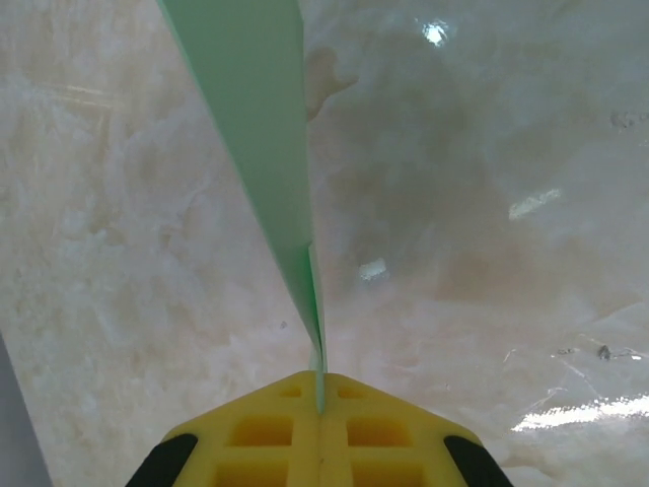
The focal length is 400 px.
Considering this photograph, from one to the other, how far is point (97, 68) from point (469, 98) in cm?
26.5

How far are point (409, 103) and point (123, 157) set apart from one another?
21.4 cm

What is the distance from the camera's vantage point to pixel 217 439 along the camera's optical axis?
0.203ft

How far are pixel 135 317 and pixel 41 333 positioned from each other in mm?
186

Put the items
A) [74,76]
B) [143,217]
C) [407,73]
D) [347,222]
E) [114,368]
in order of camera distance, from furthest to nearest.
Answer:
[114,368]
[74,76]
[143,217]
[347,222]
[407,73]

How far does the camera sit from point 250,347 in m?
0.246

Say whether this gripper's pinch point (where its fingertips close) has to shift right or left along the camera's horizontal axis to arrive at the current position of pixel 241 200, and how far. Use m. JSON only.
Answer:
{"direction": "left", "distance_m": 0.045}

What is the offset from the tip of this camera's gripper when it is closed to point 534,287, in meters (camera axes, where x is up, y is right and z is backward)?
(0.018, 0.083, -0.060)

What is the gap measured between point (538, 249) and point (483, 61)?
2.94 inches

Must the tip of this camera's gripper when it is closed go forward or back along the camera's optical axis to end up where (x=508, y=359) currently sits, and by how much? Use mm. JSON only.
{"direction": "forward", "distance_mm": 70}

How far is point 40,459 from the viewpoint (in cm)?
48.6

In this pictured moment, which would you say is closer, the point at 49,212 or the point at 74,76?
the point at 74,76

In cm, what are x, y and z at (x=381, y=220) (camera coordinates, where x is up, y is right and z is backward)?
(1.2, 2.9, -18.5)

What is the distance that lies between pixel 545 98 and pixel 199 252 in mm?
204

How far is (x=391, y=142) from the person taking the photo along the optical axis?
17.6cm

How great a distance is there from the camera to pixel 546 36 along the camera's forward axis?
0.139m

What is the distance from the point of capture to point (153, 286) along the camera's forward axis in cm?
29.1

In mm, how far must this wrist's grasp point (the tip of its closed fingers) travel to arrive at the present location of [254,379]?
167

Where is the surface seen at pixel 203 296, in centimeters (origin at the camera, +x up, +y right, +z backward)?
(-3.3, -7.5, -26.2)

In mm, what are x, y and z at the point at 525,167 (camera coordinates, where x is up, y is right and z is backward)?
(30, 78, -149)

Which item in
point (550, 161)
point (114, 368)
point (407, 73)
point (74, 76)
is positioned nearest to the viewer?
point (550, 161)

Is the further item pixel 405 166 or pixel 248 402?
pixel 405 166

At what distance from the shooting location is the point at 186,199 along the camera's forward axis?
0.256 metres

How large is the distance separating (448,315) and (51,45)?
14.17 inches

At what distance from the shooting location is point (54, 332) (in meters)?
0.399

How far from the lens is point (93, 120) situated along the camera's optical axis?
29.9 centimetres

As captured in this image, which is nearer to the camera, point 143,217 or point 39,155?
point 143,217
